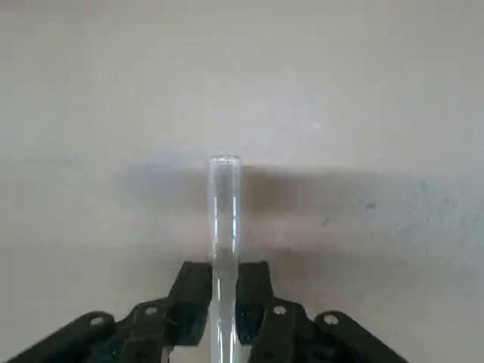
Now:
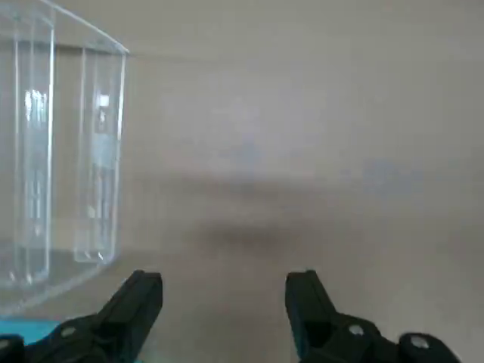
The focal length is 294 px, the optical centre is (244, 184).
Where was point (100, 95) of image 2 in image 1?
out of view
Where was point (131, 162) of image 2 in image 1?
out of view
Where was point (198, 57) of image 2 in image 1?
out of view
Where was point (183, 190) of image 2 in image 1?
[45, 255]
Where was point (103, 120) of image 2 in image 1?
out of view
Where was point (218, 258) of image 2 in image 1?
out of view
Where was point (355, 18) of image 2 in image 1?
out of view
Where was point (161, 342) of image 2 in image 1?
out of view
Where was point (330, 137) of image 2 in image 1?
[335, 135]
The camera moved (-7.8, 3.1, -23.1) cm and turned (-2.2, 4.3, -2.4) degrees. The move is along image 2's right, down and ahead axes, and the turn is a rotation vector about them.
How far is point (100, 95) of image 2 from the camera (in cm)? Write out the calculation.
Same point in image 1: out of view, so can't triangulate
Depth ≈ 42.4 cm
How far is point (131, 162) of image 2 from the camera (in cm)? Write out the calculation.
Same point in image 1: out of view, so can't triangulate
Depth ≈ 43.6 cm
